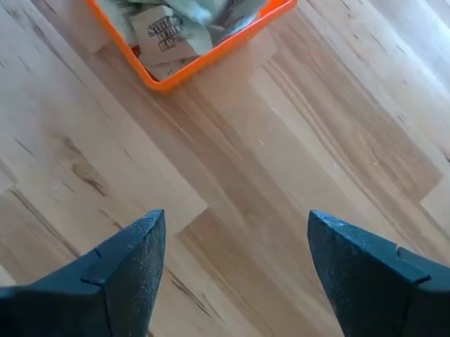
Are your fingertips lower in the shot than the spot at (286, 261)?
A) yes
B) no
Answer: B
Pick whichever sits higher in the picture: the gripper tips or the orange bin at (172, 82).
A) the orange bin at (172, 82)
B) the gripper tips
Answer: A
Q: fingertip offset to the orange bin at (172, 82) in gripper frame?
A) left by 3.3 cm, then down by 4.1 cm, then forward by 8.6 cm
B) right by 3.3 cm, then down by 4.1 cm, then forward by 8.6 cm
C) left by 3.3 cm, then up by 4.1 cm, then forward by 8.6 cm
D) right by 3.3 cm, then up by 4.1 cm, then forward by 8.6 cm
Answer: C
